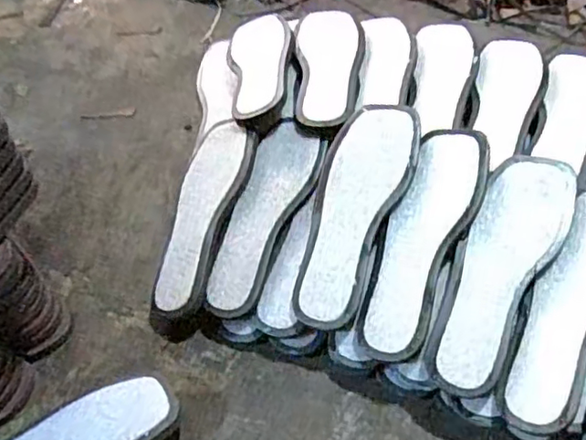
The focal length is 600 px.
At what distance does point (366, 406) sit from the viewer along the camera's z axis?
0.569 meters

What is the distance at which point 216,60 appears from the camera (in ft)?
2.675

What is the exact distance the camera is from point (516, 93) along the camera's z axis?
2.209 ft

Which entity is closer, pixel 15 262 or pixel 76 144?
pixel 15 262

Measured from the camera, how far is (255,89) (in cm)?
68.3

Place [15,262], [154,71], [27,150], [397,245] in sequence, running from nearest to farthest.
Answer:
[15,262] < [397,245] < [27,150] < [154,71]

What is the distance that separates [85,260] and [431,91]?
43.6cm

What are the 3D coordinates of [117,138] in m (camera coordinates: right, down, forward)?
(-0.224, -0.104, 0.767)

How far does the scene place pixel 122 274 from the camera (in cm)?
66.3

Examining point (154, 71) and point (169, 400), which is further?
point (154, 71)

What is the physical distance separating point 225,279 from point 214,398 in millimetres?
115

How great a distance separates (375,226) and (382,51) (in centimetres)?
25.4

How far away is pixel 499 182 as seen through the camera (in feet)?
1.923

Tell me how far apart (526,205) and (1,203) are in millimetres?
464

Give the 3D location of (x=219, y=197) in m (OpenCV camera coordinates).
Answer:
(-0.078, -0.024, 0.639)

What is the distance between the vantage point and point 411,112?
0.625 meters

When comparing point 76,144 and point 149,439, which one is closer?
point 149,439

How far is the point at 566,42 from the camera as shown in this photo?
2.740ft

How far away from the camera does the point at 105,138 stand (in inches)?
30.34

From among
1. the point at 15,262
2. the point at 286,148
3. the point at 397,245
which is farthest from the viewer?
the point at 286,148

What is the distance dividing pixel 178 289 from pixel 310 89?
0.268 metres

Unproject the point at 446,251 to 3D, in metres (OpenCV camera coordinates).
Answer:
(0.144, 0.029, 0.562)

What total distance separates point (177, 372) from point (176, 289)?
8.1cm
